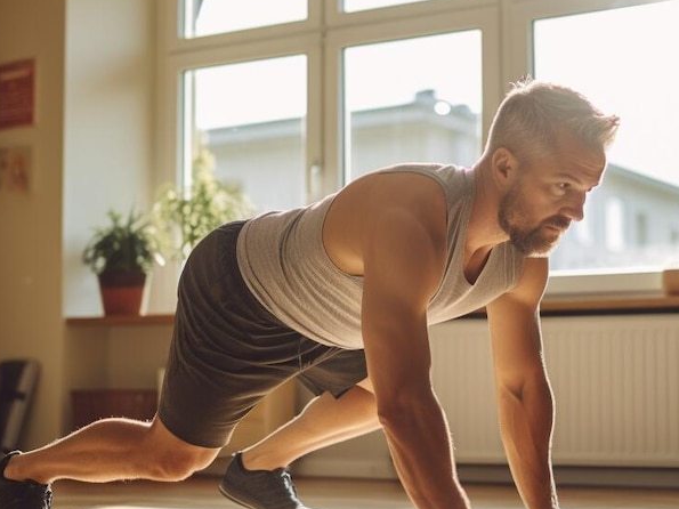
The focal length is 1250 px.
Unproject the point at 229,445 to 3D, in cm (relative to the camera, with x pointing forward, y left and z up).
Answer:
(510, 45, -78)

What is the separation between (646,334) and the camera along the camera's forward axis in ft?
14.4

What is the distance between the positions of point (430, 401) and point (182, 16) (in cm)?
419

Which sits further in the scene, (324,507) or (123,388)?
(123,388)

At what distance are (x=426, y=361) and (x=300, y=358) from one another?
1.55 feet

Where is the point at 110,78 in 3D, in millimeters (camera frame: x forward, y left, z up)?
(5551, 1012, 778)

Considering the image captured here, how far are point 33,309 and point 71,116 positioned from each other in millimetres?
837

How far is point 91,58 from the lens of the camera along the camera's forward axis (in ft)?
17.9

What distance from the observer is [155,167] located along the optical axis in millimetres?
5775

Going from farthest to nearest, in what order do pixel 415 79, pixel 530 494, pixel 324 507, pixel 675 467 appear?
pixel 415 79
pixel 675 467
pixel 324 507
pixel 530 494

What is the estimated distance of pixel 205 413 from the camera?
7.57 ft

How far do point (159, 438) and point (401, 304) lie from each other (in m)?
0.66

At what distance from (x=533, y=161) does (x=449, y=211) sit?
160 millimetres

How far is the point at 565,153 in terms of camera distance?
2.02 m

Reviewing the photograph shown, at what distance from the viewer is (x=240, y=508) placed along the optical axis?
3.48 m

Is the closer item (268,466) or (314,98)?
(268,466)

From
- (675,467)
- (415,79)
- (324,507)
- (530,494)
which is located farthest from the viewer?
(415,79)

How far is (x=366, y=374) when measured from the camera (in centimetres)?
255

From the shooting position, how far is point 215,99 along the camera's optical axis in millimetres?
5679

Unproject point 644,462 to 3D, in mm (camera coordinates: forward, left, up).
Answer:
(4357, -1064, -727)

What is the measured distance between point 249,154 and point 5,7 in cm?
126

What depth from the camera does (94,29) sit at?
5483 millimetres

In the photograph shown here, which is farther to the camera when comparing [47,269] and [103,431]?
[47,269]
